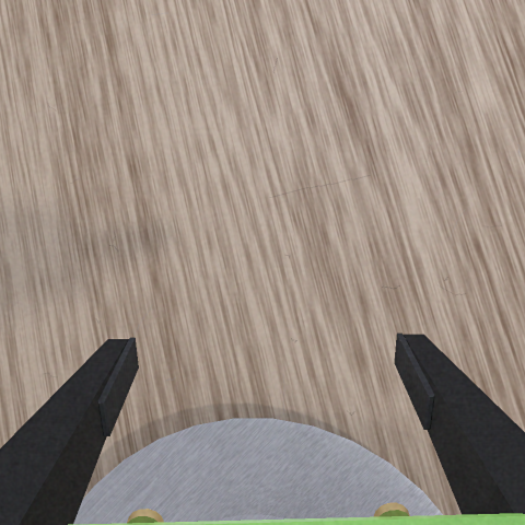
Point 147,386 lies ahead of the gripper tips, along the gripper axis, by 13.0 centimetres.
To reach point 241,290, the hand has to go left.
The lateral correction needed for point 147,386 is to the left.
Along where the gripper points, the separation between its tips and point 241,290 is 15.2 centimetres.
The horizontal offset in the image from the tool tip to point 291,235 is 1.6 centimetres right.
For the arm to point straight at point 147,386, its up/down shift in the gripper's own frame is 10.1 centimetres down.
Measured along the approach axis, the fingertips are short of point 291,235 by 16.5 centimetres.
